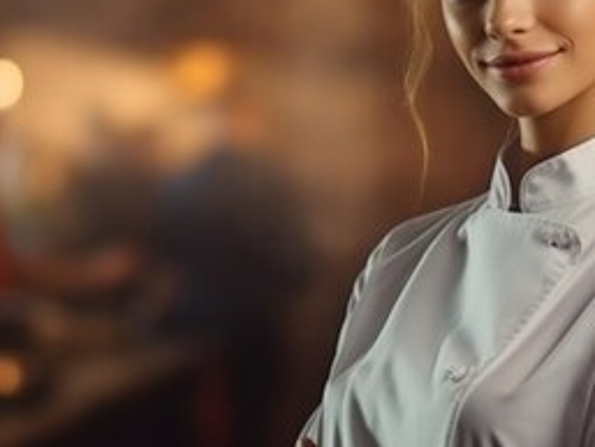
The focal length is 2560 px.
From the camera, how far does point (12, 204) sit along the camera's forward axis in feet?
44.1

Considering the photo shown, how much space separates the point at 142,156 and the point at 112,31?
2.18 feet

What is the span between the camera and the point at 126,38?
13018mm

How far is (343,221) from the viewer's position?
12.6 m

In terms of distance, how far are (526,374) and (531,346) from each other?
0.08 feet

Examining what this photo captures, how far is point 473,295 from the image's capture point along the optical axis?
2093 mm

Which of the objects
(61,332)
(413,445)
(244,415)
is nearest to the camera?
(413,445)

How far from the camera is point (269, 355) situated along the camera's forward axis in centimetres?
1264

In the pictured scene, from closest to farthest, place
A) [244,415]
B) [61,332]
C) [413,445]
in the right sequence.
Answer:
[413,445] → [61,332] → [244,415]

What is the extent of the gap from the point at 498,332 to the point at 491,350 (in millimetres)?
17

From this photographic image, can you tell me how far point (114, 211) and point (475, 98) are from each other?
213cm

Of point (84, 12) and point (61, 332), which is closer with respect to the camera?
point (61, 332)

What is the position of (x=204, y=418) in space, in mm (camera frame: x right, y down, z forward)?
(-427, 897, 11819)

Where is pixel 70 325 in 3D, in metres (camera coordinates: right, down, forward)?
(-0.90, 0.41, 10.21)

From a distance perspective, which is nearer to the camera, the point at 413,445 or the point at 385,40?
the point at 413,445

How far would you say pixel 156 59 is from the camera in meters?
13.0

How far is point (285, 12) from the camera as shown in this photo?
1274cm

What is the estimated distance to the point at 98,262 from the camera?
1236 cm

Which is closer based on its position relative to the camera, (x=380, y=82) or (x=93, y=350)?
(x=93, y=350)

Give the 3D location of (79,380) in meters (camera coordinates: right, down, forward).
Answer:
(-0.78, 0.57, 9.20)

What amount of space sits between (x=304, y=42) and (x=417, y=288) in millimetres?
10607

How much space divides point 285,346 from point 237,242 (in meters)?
0.60

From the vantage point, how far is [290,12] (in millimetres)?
12733
